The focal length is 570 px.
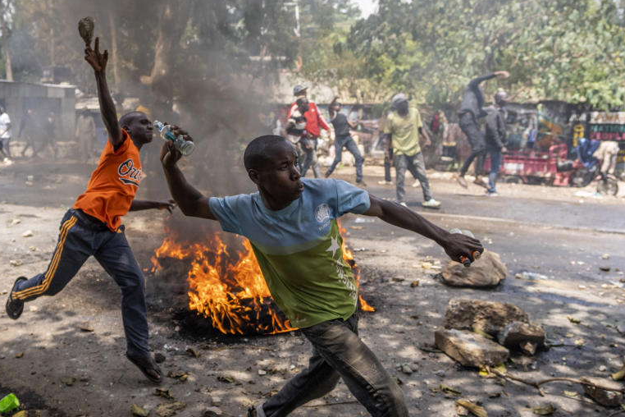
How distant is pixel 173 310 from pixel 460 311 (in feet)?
7.68

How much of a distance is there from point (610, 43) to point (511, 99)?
9.37ft

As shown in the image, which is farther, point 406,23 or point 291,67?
point 406,23

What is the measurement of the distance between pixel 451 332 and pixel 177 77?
284 inches

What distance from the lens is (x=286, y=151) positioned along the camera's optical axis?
2.38 m

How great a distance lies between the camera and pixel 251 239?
2.53 metres

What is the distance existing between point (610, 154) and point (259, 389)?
561 inches

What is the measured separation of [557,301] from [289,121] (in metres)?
6.63

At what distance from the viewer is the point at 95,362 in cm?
380

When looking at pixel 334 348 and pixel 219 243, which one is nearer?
pixel 334 348

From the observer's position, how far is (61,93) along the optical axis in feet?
83.3

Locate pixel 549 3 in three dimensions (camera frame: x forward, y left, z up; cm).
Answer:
(1623, -667, 575)

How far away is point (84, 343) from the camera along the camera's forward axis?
4094mm

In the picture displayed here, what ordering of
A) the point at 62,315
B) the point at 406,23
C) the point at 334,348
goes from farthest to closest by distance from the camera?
the point at 406,23, the point at 62,315, the point at 334,348

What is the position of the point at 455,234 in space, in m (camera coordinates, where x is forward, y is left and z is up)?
(2.53, -0.63, -0.11)

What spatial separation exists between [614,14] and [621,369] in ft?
54.6

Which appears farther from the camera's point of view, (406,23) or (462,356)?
(406,23)

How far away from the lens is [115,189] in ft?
11.5

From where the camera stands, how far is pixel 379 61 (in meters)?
18.7

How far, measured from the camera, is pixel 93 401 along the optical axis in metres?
3.30

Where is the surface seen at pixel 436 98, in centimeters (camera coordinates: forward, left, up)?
(1754, -379, 337)

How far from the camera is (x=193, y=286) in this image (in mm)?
4875

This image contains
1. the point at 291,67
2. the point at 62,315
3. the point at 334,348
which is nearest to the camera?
the point at 334,348
